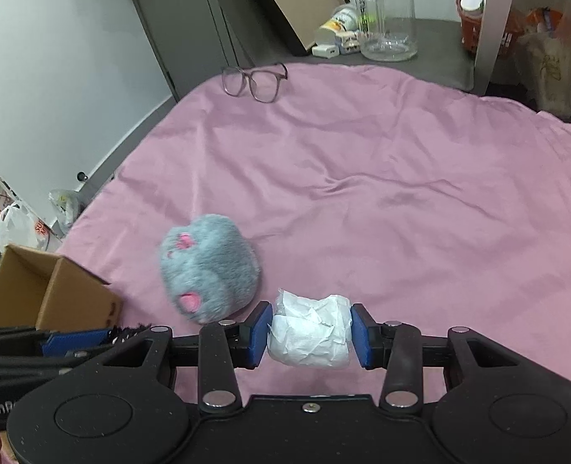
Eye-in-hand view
Check whether the spot at pixel (137, 107) lies at a greater depth than the spot at pixel (517, 148). Answer: yep
How far off is the pink sheet at pixel (386, 210) from whoever took this picture, in cm? Answer: ~27.9 cm
Distance of the spot at pixel (137, 107) relative to the pink sheet at pixel (386, 210), in cm? Answer: ~147.0 cm
What's the depth to the spot at pixel (347, 342), in cm? Answer: ~12.0 cm
